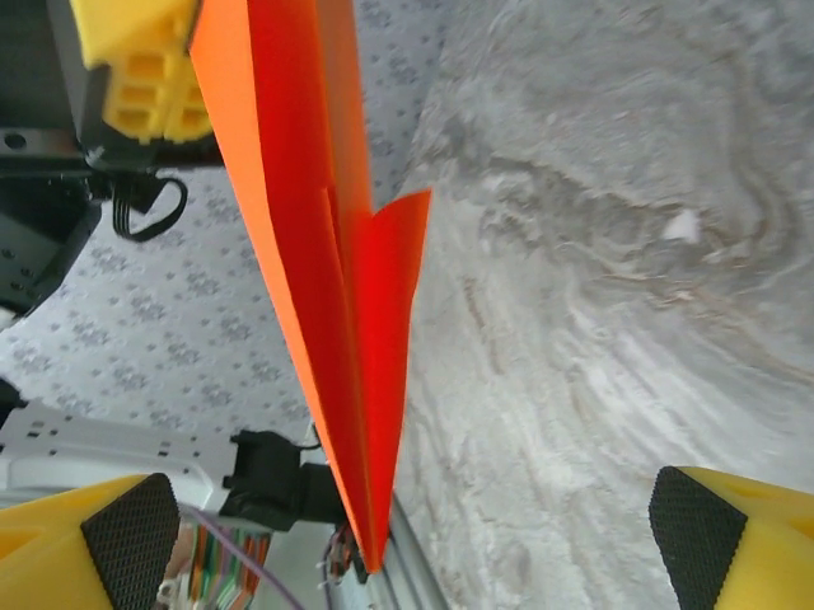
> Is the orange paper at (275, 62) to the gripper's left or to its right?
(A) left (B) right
(A)
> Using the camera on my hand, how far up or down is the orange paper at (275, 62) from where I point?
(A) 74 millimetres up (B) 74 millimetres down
(A)
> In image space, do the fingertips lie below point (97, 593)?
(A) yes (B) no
(B)
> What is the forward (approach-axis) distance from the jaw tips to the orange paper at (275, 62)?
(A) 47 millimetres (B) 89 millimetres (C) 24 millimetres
(A)
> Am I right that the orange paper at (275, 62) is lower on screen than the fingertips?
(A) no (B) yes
(A)
